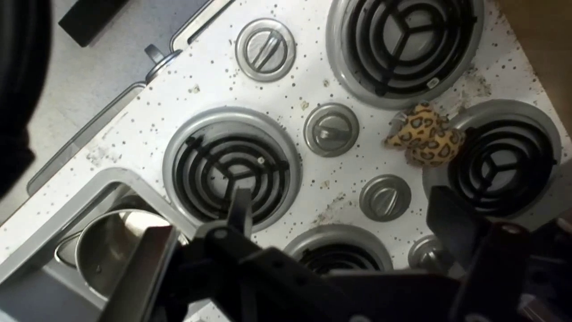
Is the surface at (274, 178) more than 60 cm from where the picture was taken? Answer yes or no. No
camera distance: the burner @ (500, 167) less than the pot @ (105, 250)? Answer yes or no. Yes
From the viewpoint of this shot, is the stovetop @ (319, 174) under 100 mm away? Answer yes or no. No
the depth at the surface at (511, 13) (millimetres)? 272 mm
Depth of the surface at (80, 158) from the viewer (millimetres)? 314 mm
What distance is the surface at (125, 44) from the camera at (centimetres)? 81.5 cm
